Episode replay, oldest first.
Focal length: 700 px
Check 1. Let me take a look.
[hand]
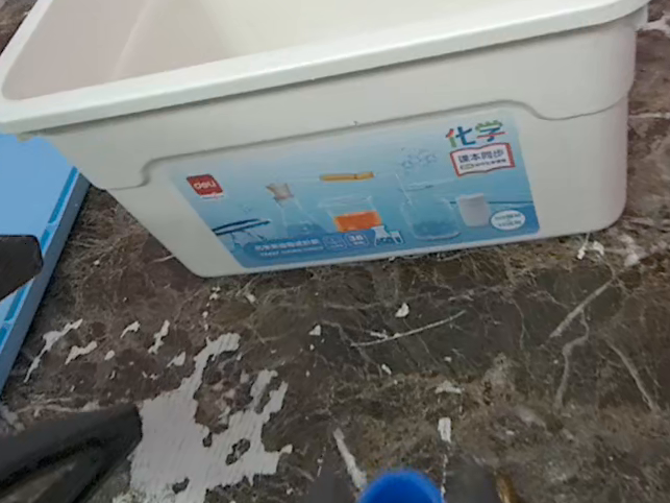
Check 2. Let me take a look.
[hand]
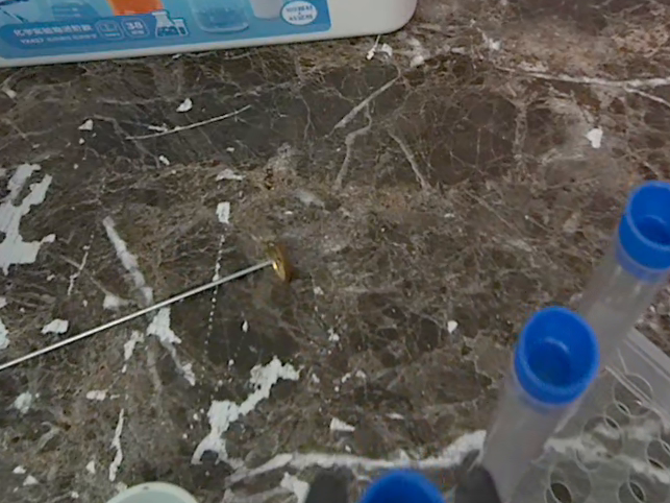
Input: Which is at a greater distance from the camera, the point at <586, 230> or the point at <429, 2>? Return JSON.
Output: {"value": "point at <429, 2>"}
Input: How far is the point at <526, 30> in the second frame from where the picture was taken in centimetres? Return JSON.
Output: {"value_cm": 37.3}
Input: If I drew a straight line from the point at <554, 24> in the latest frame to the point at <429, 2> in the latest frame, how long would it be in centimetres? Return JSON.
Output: {"value_cm": 7.3}
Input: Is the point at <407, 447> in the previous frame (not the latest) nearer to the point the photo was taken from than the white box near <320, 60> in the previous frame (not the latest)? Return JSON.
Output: {"value": false}
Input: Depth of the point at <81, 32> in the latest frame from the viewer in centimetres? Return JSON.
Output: {"value_cm": 36.6}
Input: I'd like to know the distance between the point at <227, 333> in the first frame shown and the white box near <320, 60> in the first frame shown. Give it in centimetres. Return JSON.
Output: {"value_cm": 21.2}
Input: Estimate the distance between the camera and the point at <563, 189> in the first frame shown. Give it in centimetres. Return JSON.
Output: {"value_cm": 34.7}
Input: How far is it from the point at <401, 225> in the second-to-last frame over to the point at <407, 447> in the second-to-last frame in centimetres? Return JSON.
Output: {"value_cm": 10.4}
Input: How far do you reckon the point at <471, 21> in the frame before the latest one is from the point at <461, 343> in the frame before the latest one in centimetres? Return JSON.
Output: {"value_cm": 18.1}
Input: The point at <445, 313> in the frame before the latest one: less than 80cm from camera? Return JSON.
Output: {"value": true}
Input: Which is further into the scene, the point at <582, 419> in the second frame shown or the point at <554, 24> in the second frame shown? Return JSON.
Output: {"value": "point at <554, 24> in the second frame shown"}
